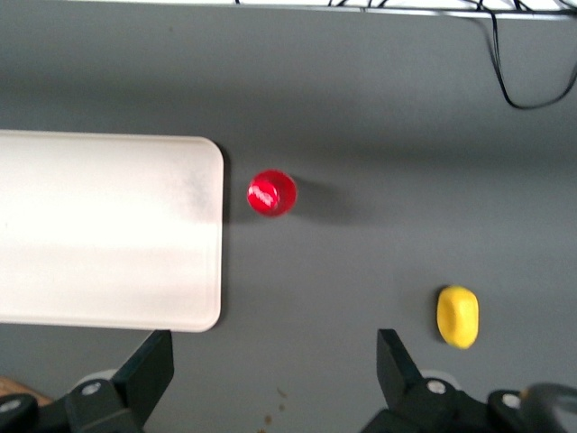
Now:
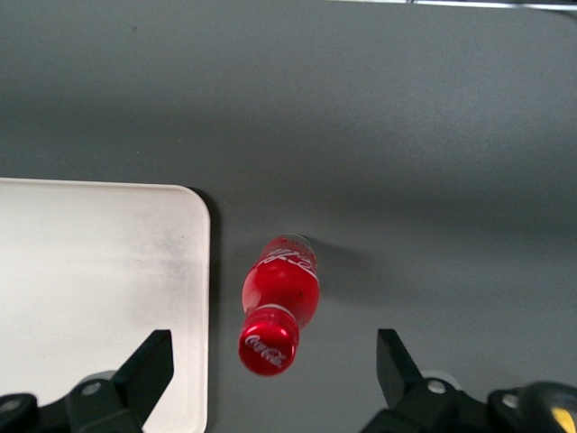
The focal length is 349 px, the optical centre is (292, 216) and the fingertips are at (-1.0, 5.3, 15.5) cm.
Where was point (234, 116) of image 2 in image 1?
[240, 90]
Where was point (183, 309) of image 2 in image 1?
[204, 227]
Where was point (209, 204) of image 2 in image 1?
[223, 152]
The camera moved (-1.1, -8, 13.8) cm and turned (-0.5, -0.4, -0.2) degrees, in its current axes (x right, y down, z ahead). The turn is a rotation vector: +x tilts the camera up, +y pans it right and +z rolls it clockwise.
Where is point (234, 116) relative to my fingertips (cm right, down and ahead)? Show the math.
In image 1: (240, 90)
Lens distortion: small
Without the rotation = (240, 90) rotated by (0.5, 0.4, 0.2) degrees = (243, 86)
Shift in y = 86 - 116 = -30 px
Pixels from centre = 86 - 216 = -130 px
Depth = (focal length · move down - pixels from centre · move ahead) / shift = (349 · (-8) - (-130) · 13.8) / (-30) = (-2792 - (-1794)) / (-30) = -998 / (-30) = 33.3 cm
Right of the camera = (x - centre x) · depth / focal length = (234 - 292) · 33.3 / 349 = -5.5 cm
Down from the camera = (y - centre y) · depth / focal length = (116 - 216) · 33.3 / 349 = -9.5 cm
From the fingertips = (right, down, depth) - fingertips = (-5.5, -9.5, 33.3) - (-1.0, 5.3, 15.5) = (-4.5, -14.8, 17.8) cm
Between the fingers? no
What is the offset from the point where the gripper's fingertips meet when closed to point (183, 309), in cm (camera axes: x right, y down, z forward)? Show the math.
In image 1: (204, 227)
Lens distortion: small
Without the rotation = (204, 227) rotated by (0.5, 0.4, 0.2) degrees = (207, 224)
Shift in y = 224 - 309 = -85 px
Pixels from centre = 224 - 216 = 8 px
Depth = (focal length · move down - pixels from centre · move ahead) / shift = (349 · (-8) - 8 · 13.8) / (-85) = (-2792 - 110.4) / (-85) = -2902.4 / (-85) = 34.1 cm
Right of the camera ≈ -10.8 cm
Down from the camera ≈ 9.1 cm
From the fingertips = (right, down, depth) - fingertips = (-10.8, 9.1, 34.1) - (-1.0, 5.3, 15.5) = (-9.8, 3.8, 18.6) cm
Between the fingers? no
